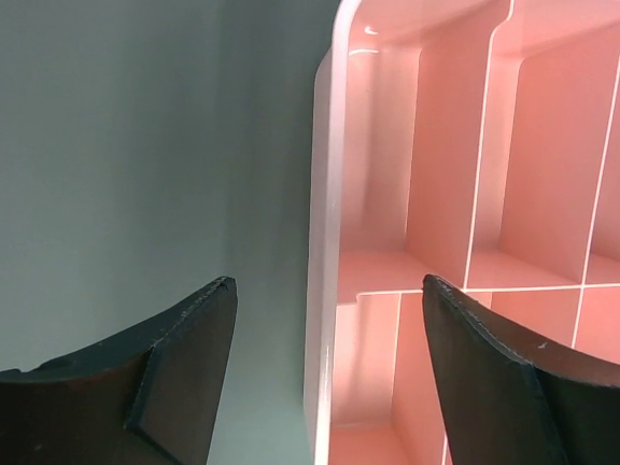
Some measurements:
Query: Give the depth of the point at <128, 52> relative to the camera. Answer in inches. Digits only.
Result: 7.7
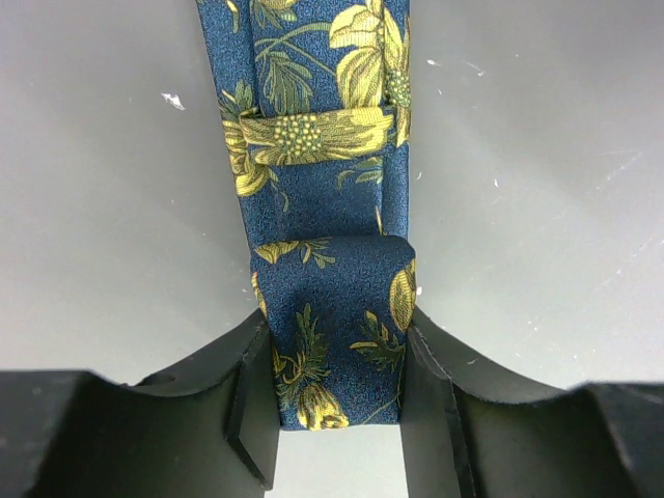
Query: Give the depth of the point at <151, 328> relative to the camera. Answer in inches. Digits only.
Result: 6.4
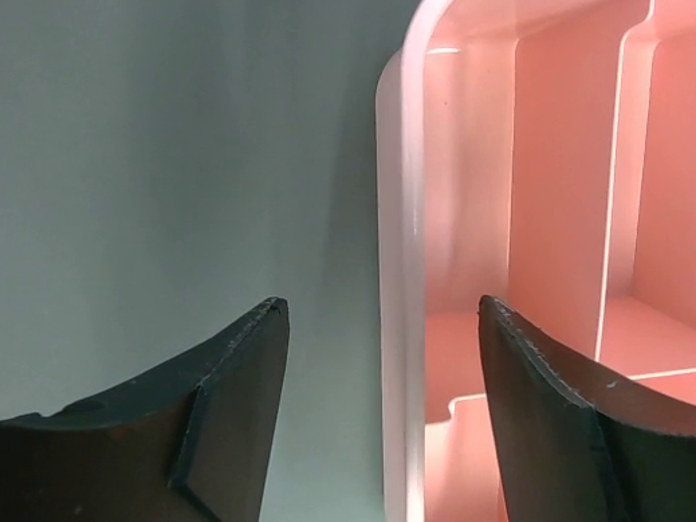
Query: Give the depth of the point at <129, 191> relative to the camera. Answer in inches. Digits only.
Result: 7.5
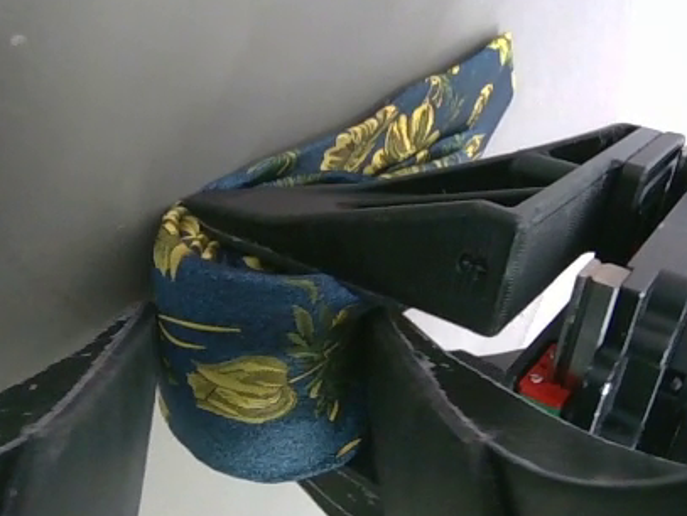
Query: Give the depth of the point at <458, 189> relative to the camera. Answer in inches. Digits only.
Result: 6.4
